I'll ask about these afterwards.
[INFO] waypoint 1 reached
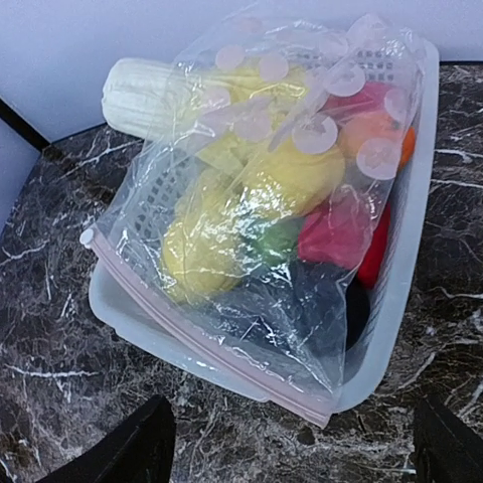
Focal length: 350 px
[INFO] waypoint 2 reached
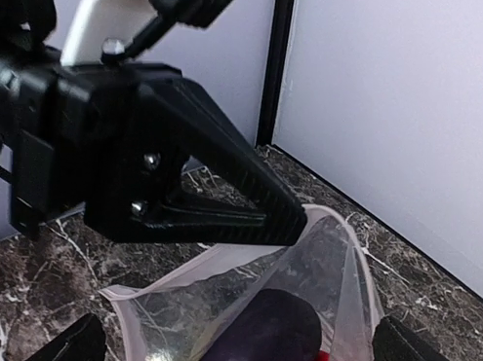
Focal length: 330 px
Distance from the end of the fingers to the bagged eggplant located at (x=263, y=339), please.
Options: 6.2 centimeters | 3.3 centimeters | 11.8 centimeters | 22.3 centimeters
11.8 centimeters
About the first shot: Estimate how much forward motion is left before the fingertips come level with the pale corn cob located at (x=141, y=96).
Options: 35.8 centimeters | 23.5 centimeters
23.5 centimeters
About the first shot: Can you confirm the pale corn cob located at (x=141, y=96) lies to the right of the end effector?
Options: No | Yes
No
